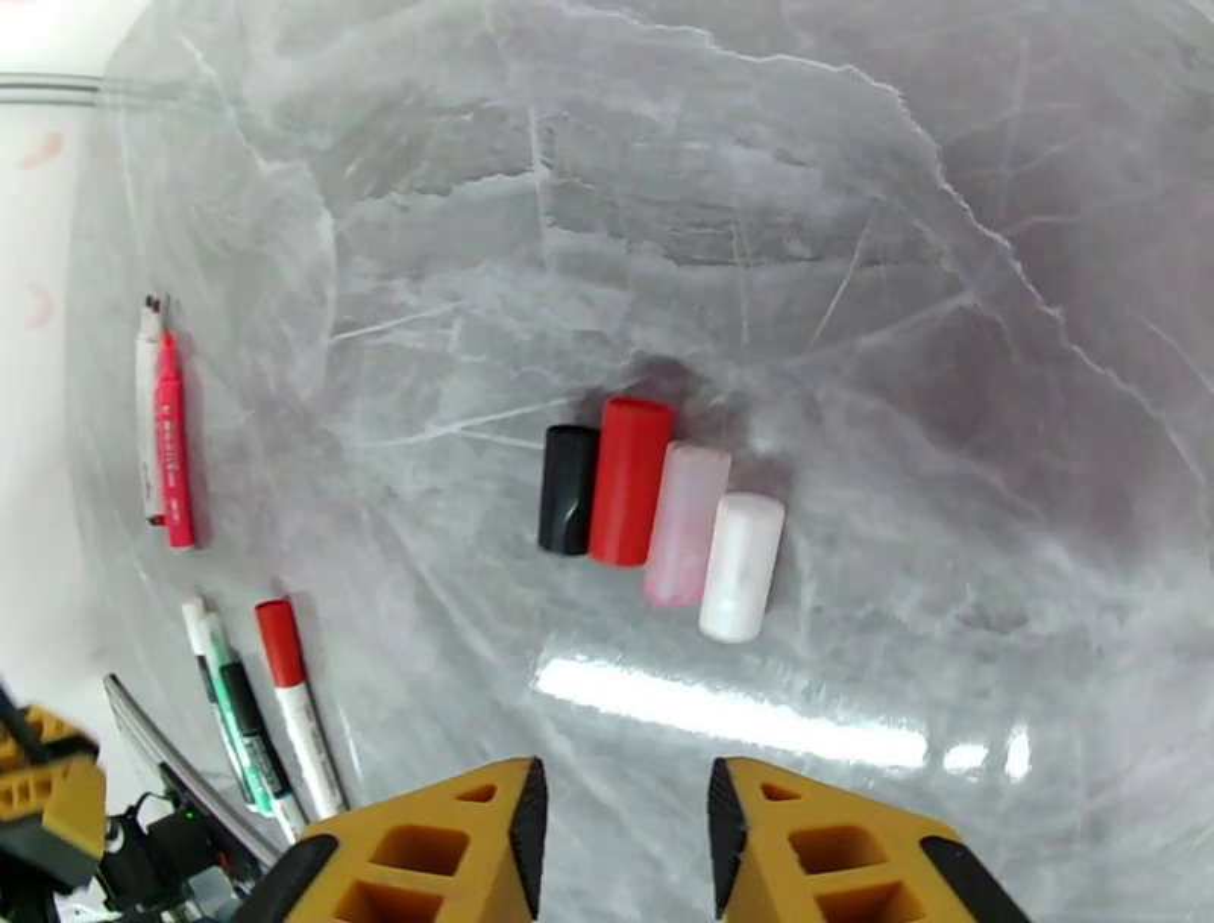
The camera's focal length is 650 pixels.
The physical width of the translucent white cap at <748, 527> comes out to 1.5 cm.
The longest visible dimension of the translucent white cap at <748, 527> is 3.4 cm.
The direct distance between the translucent white cap at <748, 527> and the pink marker at <170, 401> works out to 31.0 cm.
From the look of it, the pink marker at <170, 401> is 27.8 cm from the camera.
